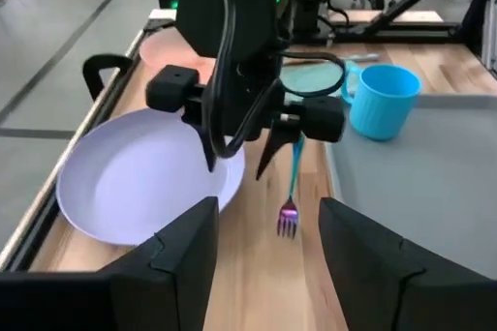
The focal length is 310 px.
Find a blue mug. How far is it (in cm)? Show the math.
Position in the image: (382, 103)
Edges: (379, 140), (382, 64)
Span in pixels = √((382 − 379)² + (140 − 64)²) = 76 px
Real span ≈ 11.7 cm
Depth = focal length × real span ÷ span in pixels = 310 × 11.7 ÷ 76 = 47.7 cm
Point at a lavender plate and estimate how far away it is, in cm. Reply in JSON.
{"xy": [134, 176], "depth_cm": 45.4}
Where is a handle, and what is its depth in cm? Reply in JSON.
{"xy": [102, 61], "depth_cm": 61.6}
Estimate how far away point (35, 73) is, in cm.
227.3
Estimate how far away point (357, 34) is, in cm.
71.9
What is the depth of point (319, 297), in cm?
33.4
